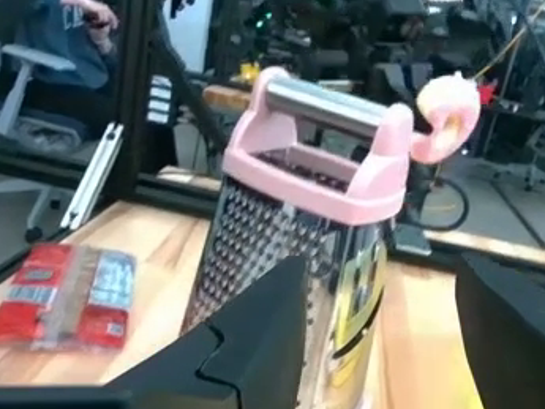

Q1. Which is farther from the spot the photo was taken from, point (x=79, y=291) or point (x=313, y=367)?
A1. point (x=79, y=291)

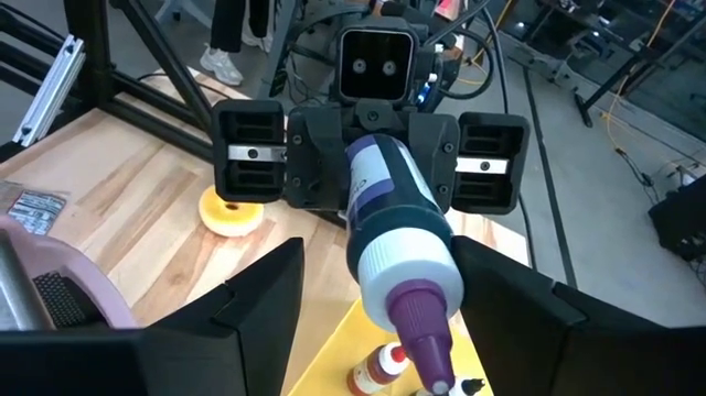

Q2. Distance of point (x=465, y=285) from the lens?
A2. 9.5 centimetres

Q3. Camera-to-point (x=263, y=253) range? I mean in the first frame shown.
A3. 33.1 centimetres

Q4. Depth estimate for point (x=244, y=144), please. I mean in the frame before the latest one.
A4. 34.8 centimetres

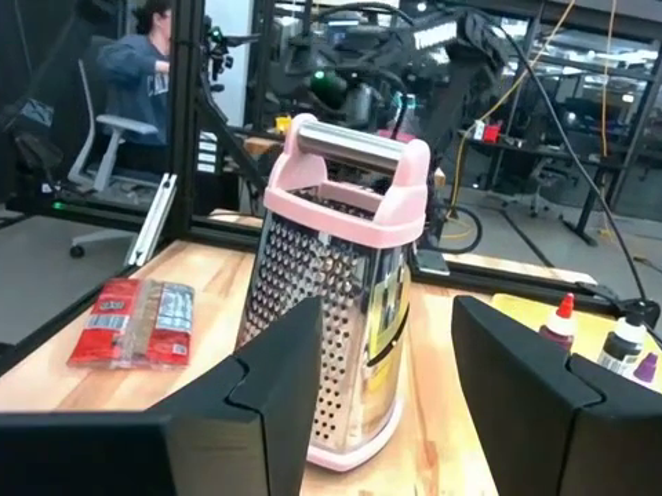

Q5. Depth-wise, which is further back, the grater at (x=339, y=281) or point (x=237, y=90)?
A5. point (x=237, y=90)

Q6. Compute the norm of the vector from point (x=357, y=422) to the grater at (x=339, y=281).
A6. 11.4 centimetres

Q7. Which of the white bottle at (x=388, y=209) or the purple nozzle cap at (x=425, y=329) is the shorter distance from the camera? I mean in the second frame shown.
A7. the purple nozzle cap

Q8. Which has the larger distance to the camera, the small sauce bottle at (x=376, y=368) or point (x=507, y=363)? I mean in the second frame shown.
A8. the small sauce bottle at (x=376, y=368)

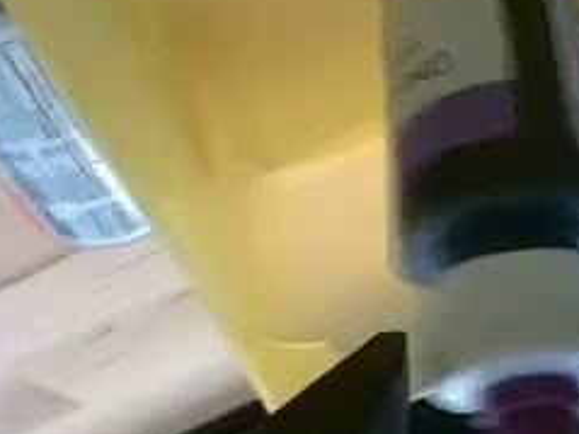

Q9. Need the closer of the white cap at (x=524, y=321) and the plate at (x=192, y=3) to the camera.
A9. the white cap

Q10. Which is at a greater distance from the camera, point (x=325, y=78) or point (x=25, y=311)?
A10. point (x=25, y=311)

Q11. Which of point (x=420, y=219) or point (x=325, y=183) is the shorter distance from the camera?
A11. point (x=420, y=219)

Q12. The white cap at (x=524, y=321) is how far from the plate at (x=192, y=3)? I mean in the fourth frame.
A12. 9.5 centimetres

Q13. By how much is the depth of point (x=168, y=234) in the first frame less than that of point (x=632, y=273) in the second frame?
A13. 165.5 centimetres

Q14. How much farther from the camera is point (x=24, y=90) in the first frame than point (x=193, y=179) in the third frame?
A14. 141.3 centimetres

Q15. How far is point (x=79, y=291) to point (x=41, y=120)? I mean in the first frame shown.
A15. 182.2 centimetres

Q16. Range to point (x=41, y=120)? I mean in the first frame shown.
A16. 213.6 centimetres

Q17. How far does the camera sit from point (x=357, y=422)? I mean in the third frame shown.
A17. 34.2 centimetres

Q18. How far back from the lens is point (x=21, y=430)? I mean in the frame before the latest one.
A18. 3.6 centimetres

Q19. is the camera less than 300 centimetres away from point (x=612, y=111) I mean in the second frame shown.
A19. no

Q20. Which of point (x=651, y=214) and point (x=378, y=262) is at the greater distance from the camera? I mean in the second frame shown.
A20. point (x=651, y=214)

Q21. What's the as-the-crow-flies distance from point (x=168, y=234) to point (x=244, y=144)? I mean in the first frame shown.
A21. 36.4 centimetres

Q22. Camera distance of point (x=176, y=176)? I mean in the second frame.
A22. 50.8 centimetres

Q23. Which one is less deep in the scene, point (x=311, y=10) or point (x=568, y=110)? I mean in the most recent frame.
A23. point (x=568, y=110)

